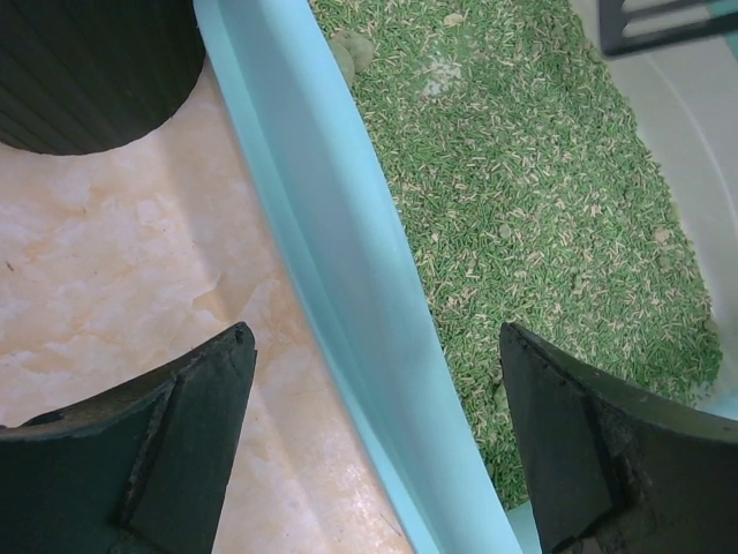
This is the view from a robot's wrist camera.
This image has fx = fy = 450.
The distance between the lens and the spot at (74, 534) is 6.6 cm.
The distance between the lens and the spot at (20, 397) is 27.9 cm.
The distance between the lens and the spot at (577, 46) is 36.3 cm.
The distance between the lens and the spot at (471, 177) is 31.9 cm.
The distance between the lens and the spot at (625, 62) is 36.3 cm.
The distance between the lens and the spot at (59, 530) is 6.3 cm.
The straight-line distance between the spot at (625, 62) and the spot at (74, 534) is 44.3 cm.
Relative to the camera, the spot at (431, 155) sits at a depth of 32.4 cm.
